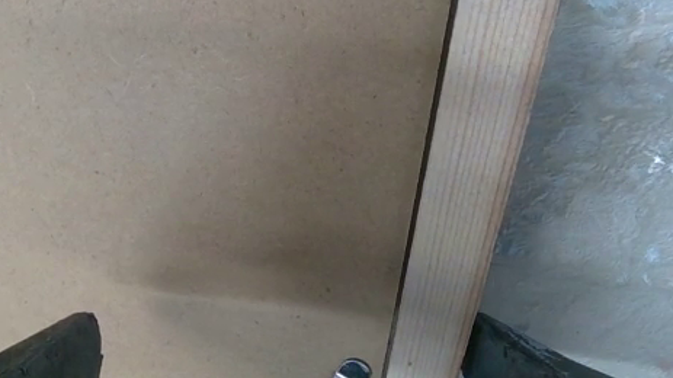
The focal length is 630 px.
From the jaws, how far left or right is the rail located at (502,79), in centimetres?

Right by 3.8 centimetres

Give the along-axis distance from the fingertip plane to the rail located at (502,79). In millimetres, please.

5 millimetres

